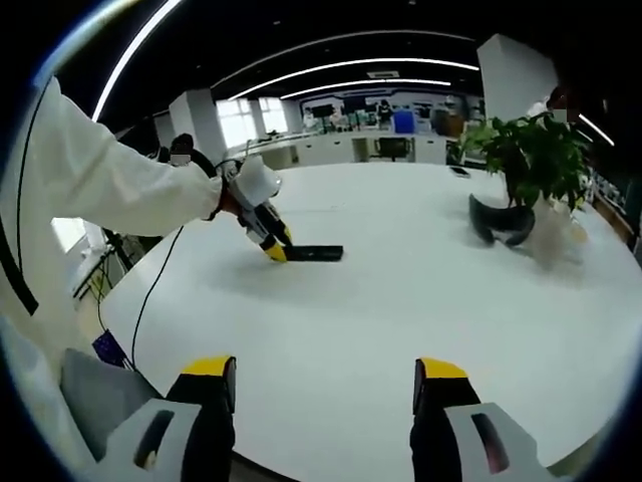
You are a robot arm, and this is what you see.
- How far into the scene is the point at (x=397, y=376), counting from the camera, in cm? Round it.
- About 21 centimetres.
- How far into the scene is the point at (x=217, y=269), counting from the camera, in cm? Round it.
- About 45 centimetres.
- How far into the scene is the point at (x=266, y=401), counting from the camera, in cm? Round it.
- About 21 centimetres.
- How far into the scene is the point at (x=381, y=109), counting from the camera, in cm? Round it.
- About 399 centimetres.
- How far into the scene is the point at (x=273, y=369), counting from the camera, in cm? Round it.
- About 25 centimetres.
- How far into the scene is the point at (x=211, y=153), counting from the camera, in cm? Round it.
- About 322 centimetres.
